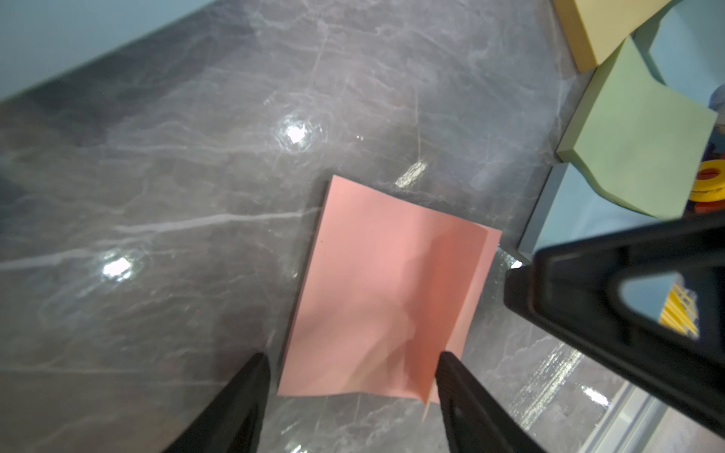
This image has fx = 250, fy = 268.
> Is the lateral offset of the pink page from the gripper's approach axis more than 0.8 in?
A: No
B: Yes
B
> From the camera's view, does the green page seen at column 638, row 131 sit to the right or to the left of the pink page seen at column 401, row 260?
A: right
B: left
A
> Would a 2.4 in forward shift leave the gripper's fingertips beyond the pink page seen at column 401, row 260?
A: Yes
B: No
A
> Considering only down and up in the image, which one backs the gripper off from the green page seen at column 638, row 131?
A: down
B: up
A
